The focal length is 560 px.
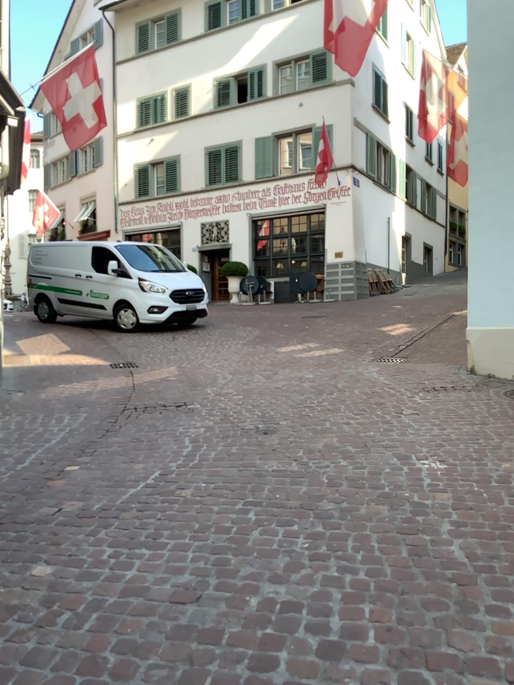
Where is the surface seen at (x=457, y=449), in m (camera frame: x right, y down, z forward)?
(1.32, 0.72, 3.73)

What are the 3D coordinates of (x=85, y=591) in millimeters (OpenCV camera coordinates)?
(-707, 1030, 2314)

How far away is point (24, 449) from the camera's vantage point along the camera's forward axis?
13.6 ft

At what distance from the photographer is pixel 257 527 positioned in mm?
2777

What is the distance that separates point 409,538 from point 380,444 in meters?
1.36

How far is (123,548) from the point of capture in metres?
2.65

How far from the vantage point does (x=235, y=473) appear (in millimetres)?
3516

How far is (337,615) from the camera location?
2.05 meters

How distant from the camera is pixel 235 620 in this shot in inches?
80.9

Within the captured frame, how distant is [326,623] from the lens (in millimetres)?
2012

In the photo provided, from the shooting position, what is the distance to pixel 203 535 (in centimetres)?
273

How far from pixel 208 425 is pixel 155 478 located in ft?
3.72

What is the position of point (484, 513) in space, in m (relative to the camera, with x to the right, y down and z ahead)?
(1.12, 0.86, 2.80)

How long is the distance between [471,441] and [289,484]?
142cm

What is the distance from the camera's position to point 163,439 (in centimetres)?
430

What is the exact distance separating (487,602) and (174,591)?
1200 mm
